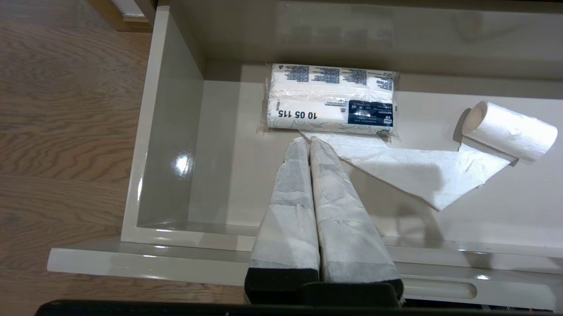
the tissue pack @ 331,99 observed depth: 0.436 m
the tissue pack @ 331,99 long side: 0.198 m
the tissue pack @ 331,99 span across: 0.103 m
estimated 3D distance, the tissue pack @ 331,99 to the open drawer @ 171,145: 0.238 m
